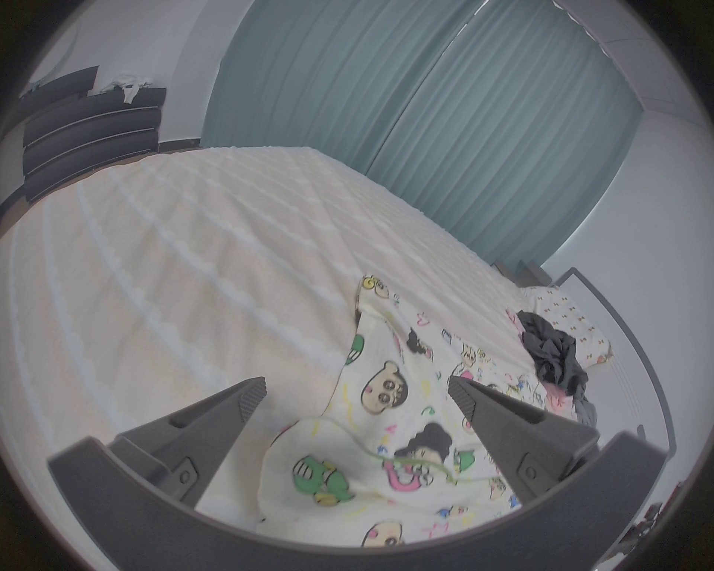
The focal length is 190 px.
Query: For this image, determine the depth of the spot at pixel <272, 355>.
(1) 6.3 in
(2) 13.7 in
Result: (1) 6.3 in
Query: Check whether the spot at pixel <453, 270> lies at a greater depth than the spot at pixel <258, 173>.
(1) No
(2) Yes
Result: (2) Yes
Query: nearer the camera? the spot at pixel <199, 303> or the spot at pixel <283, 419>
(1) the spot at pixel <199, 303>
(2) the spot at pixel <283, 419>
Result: (2) the spot at pixel <283, 419>
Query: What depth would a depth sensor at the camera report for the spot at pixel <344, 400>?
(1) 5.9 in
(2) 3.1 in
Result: (1) 5.9 in
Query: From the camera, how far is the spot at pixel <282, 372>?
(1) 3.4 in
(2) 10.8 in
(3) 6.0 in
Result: (3) 6.0 in
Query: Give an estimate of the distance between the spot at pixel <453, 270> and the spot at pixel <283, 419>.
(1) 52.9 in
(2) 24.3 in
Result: (2) 24.3 in
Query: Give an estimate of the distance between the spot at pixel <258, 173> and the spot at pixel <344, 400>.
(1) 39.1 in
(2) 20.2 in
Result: (2) 20.2 in
